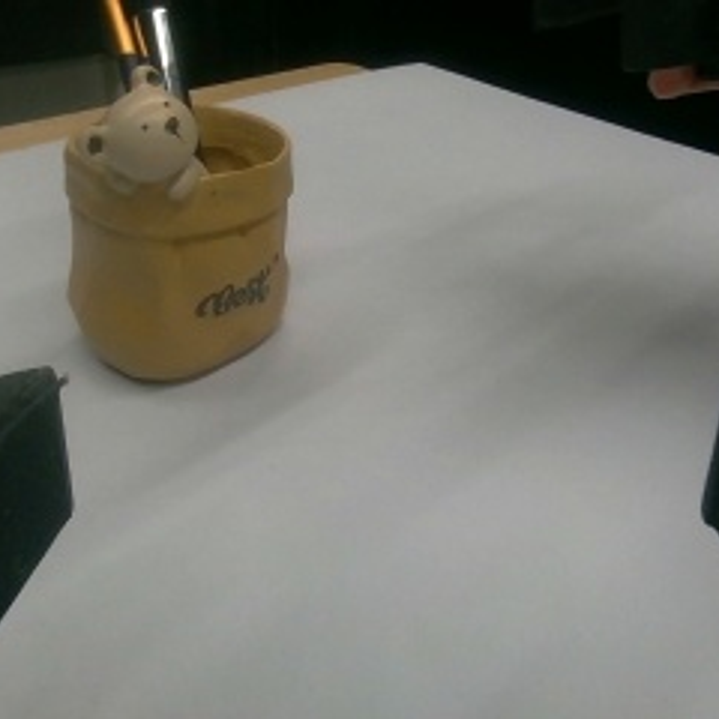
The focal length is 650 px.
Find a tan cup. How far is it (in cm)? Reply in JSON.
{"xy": [181, 271], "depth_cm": 21.2}
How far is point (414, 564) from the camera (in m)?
0.189
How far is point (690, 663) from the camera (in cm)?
17.1
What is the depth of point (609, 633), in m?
0.177
